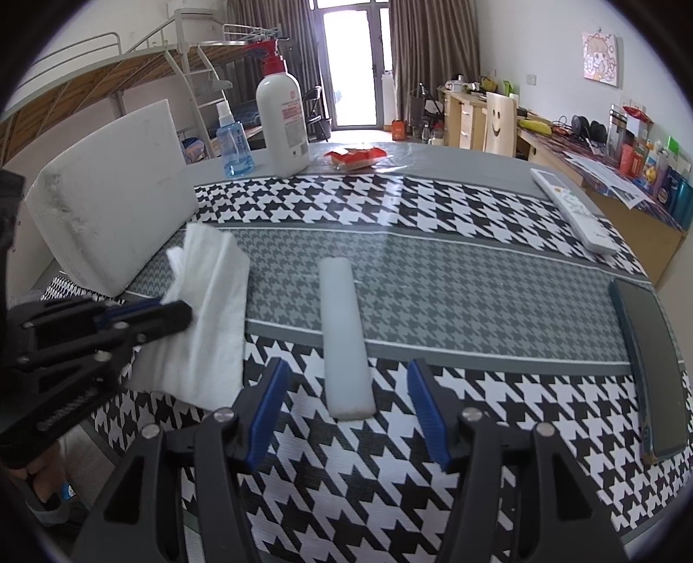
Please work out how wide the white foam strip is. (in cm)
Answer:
2.3cm
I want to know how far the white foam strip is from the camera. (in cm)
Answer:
15.5cm
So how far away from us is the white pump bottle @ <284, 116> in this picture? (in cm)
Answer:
26.9cm
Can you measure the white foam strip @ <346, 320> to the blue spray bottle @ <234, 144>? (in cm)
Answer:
35.1cm
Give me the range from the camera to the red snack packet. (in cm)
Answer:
30.1cm
